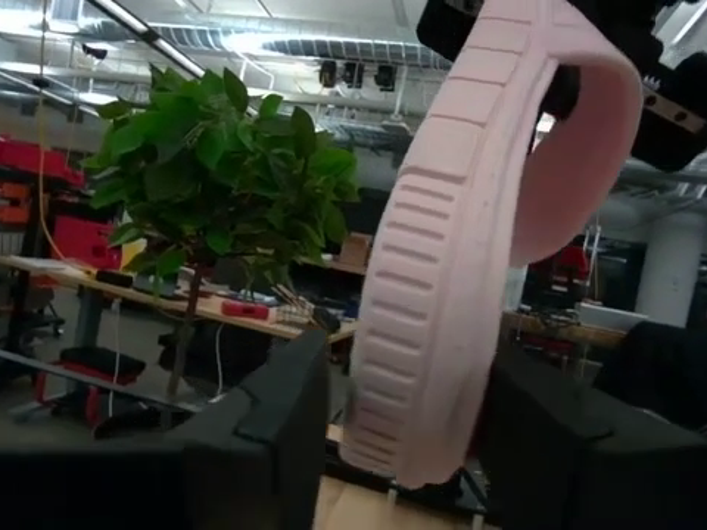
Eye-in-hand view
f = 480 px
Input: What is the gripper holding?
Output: A pink rubbery shoe with a ribbed sole
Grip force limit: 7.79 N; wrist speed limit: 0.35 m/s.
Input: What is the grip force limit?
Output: The grip force limit is 7.79 N.
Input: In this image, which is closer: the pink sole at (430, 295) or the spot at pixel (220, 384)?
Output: The pink sole at (430, 295).
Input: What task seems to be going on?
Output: Handling a pink shoe
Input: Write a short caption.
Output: A robot gripper holds up a pink rubbery shoe in a cluttered workshop with a leafy plant behind it.
